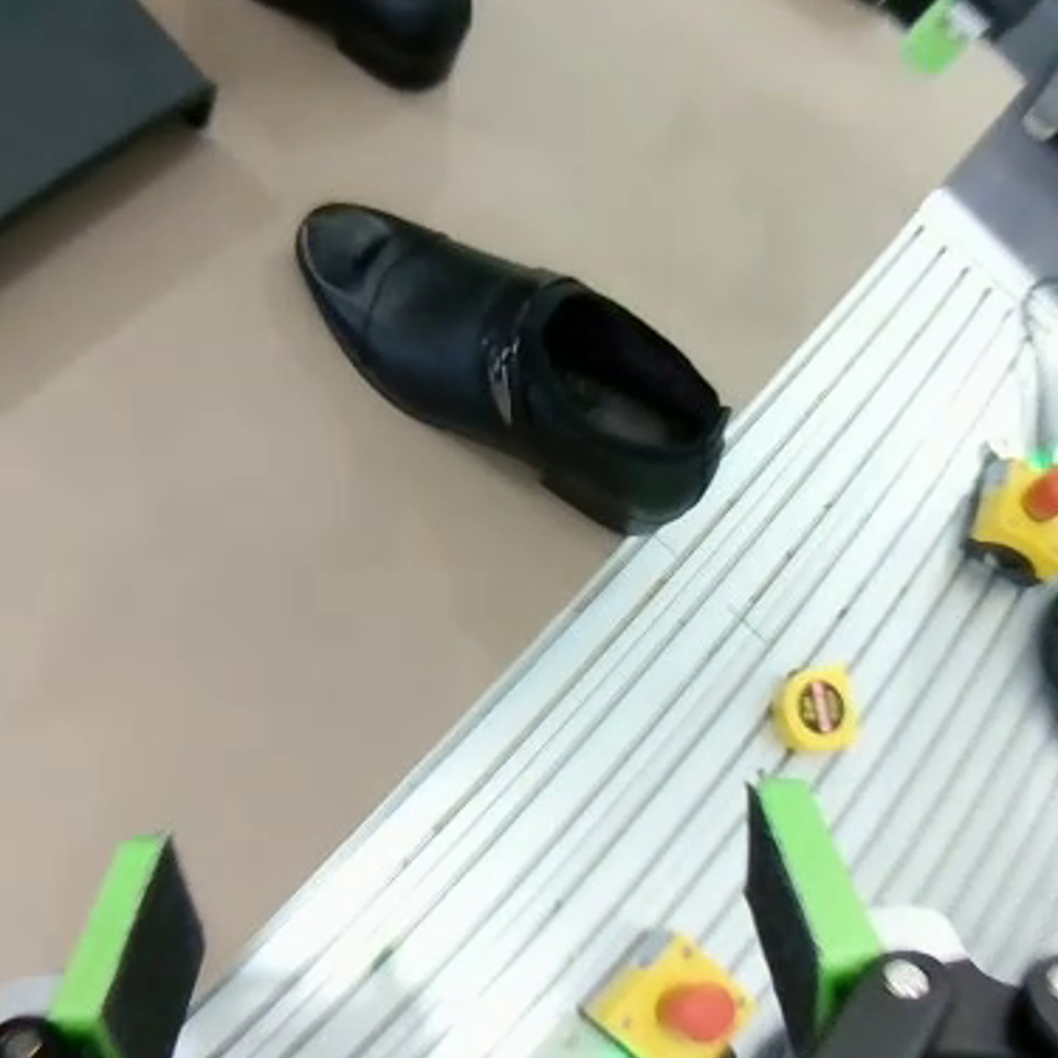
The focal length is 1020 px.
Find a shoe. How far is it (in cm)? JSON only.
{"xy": [500, 354], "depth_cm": 50.8}
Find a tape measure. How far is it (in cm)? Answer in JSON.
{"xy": [816, 706], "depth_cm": 69.3}
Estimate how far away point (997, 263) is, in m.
0.905
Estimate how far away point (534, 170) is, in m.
0.651
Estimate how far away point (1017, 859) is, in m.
0.696
